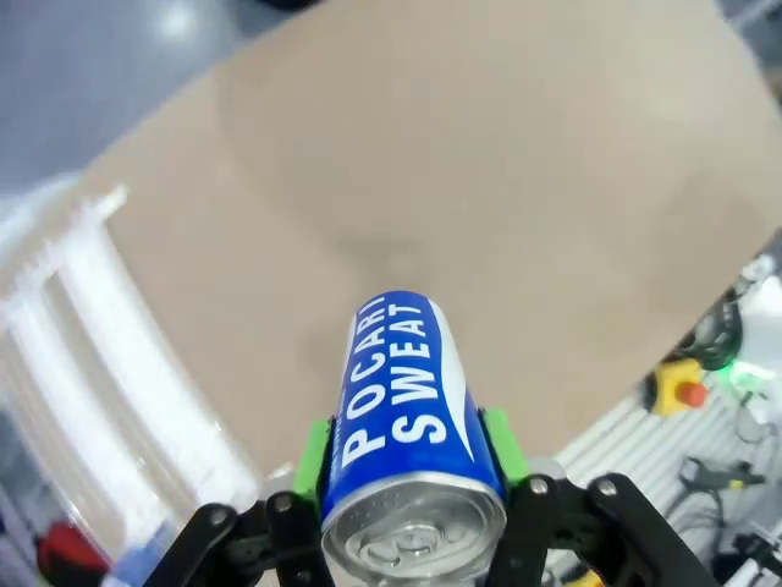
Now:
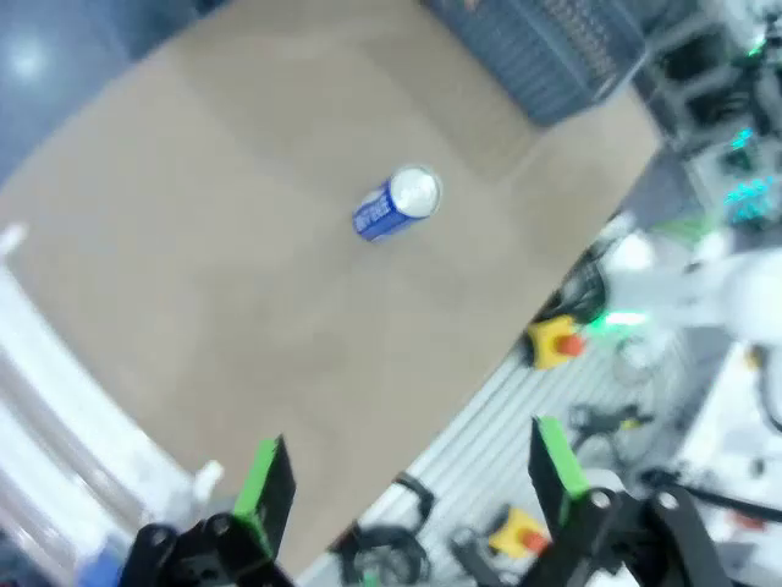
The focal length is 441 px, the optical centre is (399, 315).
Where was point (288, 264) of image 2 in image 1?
[392, 274]
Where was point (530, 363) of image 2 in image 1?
[648, 407]
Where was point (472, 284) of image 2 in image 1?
[597, 317]
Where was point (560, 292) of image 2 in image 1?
[693, 332]
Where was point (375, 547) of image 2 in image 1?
hidden
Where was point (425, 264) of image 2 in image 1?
[547, 289]
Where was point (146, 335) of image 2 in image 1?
[229, 333]
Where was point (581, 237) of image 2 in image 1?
[722, 274]
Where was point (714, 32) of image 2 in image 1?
out of view
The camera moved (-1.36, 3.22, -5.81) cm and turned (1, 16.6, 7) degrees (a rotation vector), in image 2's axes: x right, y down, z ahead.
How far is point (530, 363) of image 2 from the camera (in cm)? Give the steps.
In image 1: (648, 407)
Lens distortion: too large to triangulate
Estimated depth ≈ 76.5 cm
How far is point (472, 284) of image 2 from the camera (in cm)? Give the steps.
In image 1: (597, 317)
Lens distortion: too large to triangulate
Estimated depth ≈ 56.4 cm
